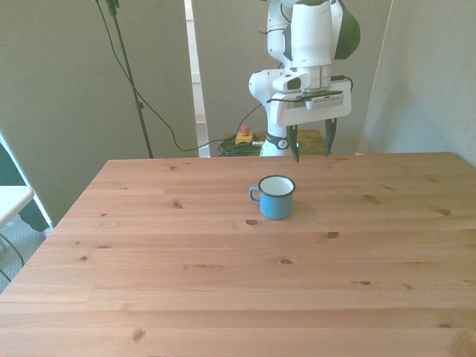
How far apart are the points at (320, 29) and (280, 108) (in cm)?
17.3
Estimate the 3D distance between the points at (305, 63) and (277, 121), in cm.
13.3
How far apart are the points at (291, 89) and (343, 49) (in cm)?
17.6
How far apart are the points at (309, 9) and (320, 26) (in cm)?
3.9
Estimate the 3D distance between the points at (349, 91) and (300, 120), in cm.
13.2
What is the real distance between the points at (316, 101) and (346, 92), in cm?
7.5
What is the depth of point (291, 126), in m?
0.68
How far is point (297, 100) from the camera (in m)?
0.65
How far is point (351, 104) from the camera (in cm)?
68.5
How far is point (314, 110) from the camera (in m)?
0.67
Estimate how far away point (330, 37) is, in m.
0.60
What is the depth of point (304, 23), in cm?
57.9
